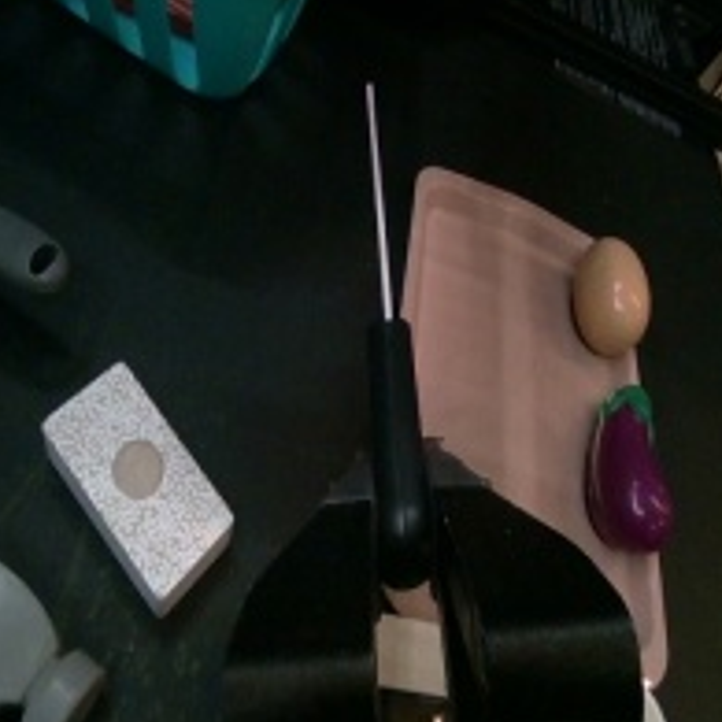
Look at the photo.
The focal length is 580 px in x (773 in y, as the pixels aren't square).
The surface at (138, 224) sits 11.2 inches from the camera.
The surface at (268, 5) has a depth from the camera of 11.2 inches.
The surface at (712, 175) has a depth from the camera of 17.9 inches.
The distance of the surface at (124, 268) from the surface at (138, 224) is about 0.8 inches.
